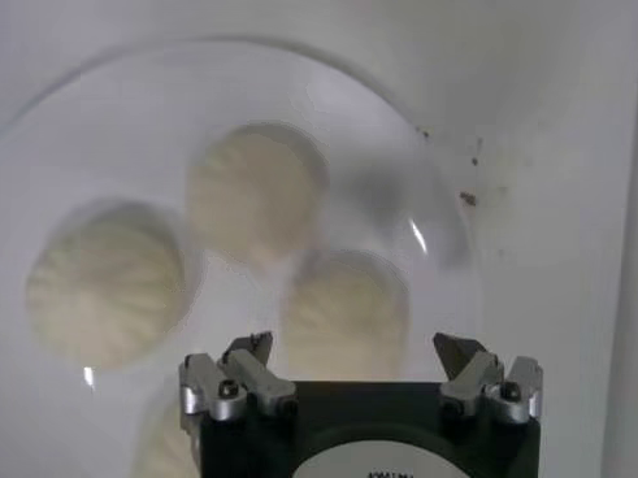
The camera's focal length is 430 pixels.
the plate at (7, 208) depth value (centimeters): 23.5
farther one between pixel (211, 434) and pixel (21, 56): pixel (21, 56)
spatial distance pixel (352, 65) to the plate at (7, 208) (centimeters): 23.3
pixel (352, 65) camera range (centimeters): 30.6
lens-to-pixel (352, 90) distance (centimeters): 27.6
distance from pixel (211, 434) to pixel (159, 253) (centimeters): 14.4
